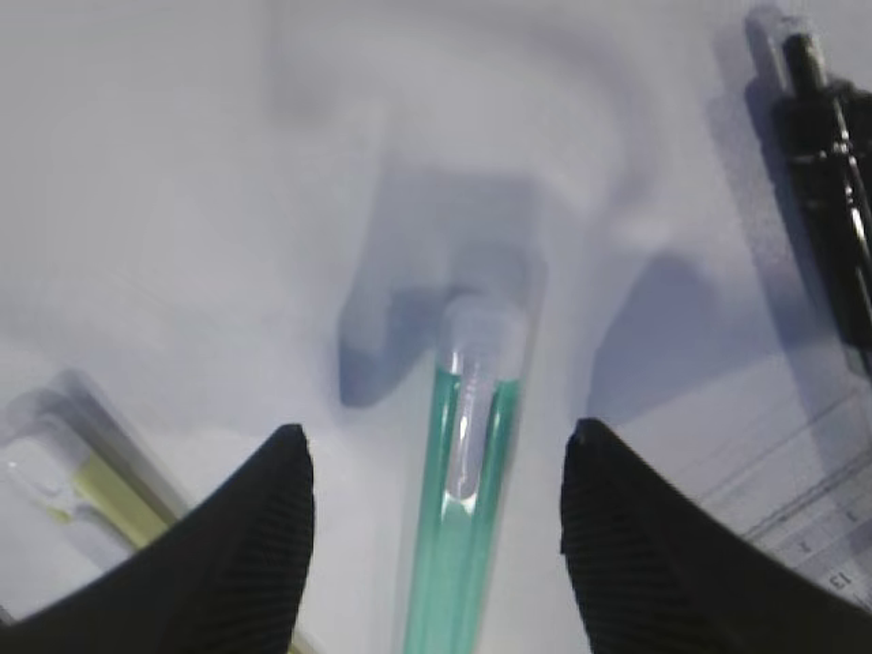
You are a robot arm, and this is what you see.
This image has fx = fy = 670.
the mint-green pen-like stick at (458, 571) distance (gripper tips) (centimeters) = 3.6
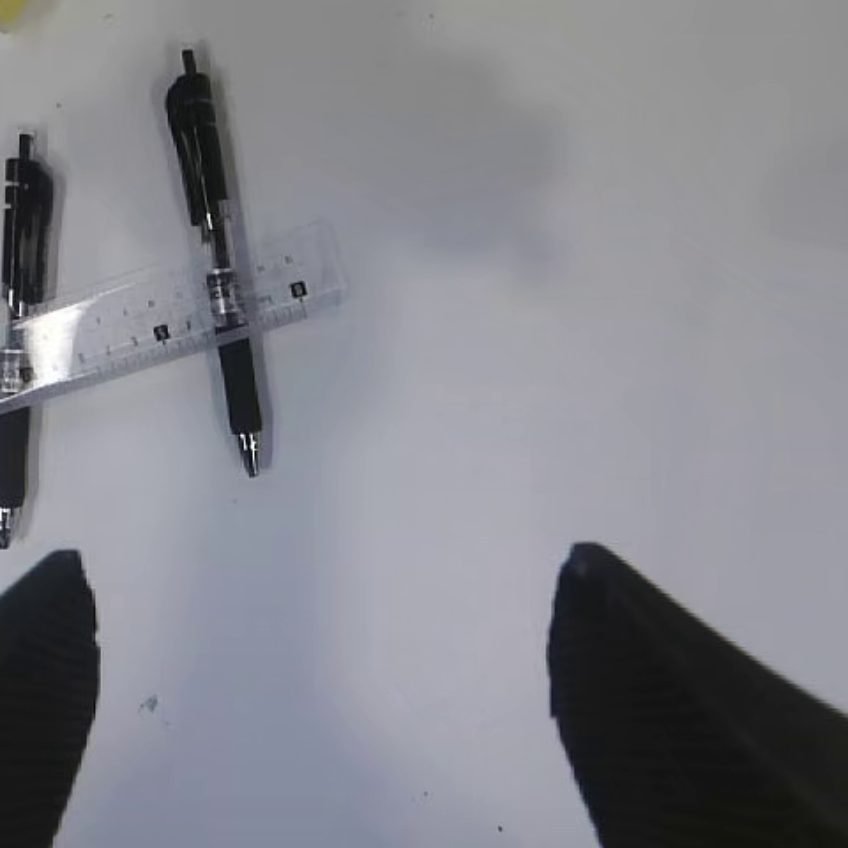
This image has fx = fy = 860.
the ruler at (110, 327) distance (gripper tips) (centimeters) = 20.2
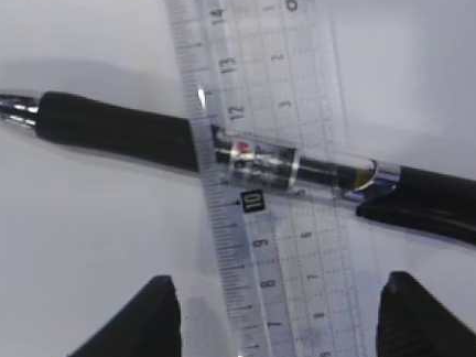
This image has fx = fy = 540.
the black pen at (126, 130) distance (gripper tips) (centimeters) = 4.9
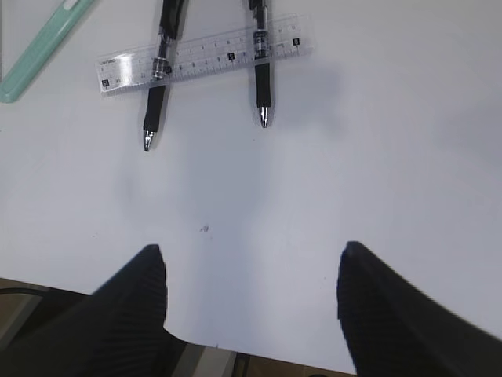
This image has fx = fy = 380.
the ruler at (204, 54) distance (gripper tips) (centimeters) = 21.3
